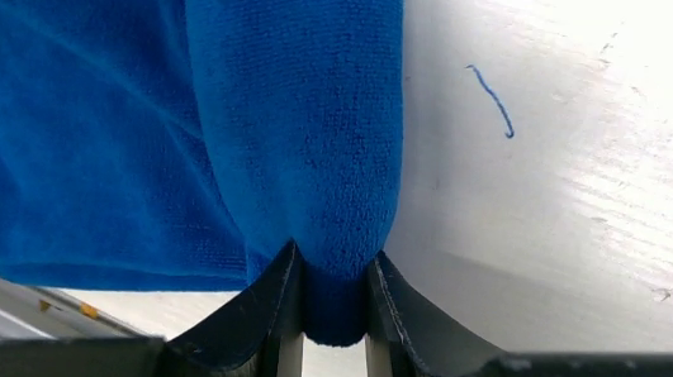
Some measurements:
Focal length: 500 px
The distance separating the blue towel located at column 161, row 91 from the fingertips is 0.080 metres.
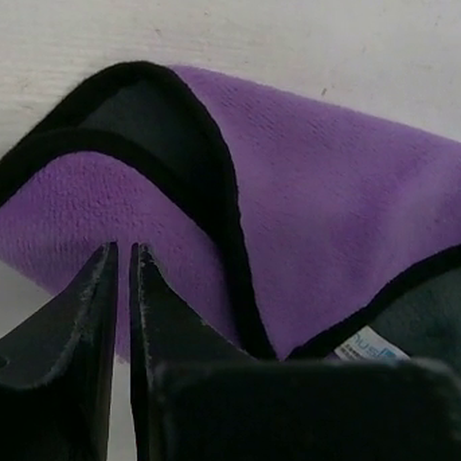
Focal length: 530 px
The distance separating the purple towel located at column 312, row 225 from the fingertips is 0.100 metres.
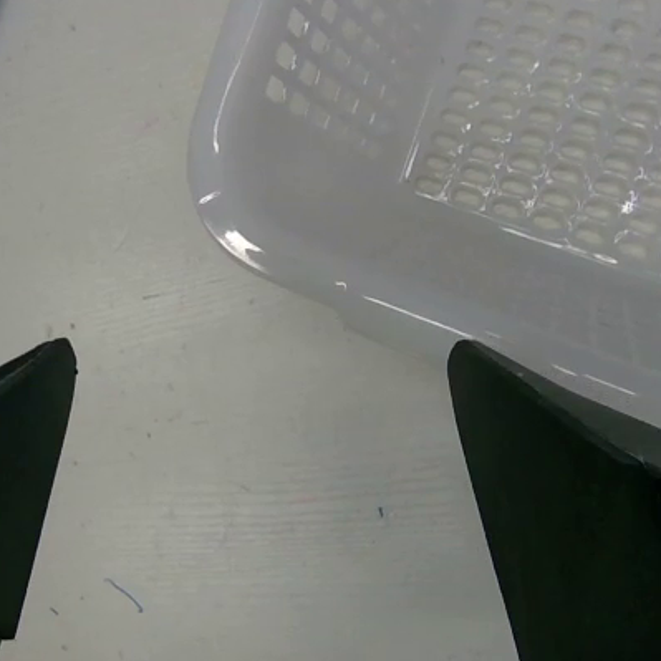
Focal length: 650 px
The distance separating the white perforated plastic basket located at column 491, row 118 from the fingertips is 0.161 metres.
